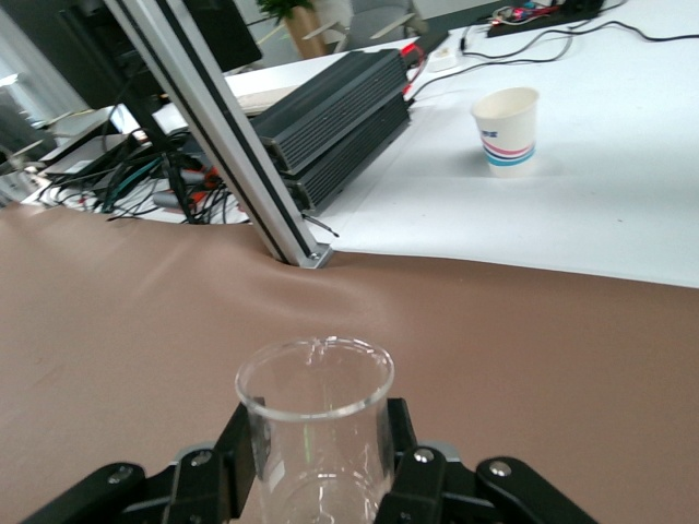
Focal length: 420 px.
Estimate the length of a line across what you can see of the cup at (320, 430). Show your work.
Physical span ≈ 4.4 cm
Endpoints: (251, 430), (389, 430)
Apparent span = 389 - 251 = 138 px
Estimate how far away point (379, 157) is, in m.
0.650
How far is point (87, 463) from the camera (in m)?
0.404
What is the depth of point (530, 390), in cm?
30.4
